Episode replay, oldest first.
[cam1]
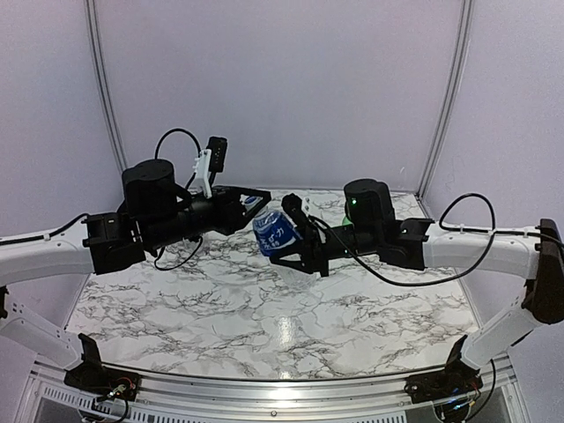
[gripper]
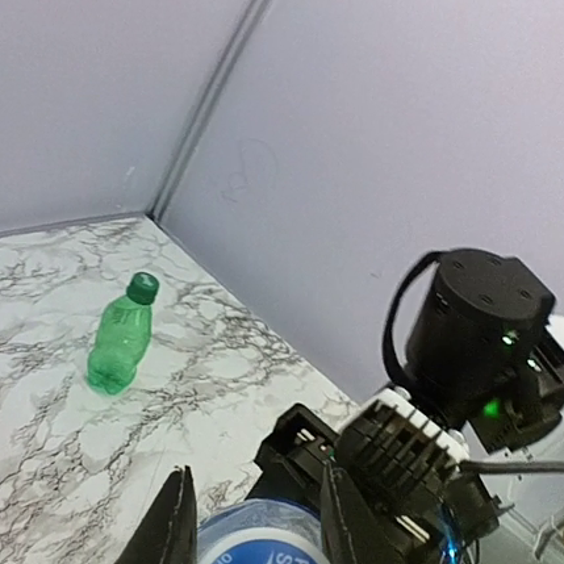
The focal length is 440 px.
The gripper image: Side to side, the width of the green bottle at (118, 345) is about 0.057 m.
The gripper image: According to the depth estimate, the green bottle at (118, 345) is 0.451 m from the camera.
